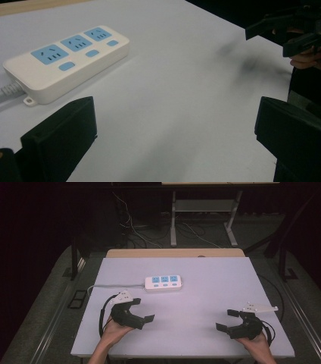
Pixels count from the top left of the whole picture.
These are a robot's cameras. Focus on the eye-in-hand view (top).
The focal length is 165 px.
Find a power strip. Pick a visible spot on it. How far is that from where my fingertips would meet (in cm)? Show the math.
Where the fingertips would meet: at (174, 101), depth ≈ 11.4 cm
Power strip: at (65, 61), depth ≈ 22.0 cm
Forward = object depth - fingertip depth = 22.0 - 11.4 = 10.6 cm
Right of the fingertips ≈ -13.7 cm
Down from the fingertips ≈ -4.8 cm
Distance = √(forward² + right² + down²) = √(10.6² + (-13.7)² + (-4.8)²) = 18.0 cm
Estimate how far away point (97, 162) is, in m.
0.173
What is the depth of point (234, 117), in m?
0.261
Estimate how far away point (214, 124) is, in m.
0.241
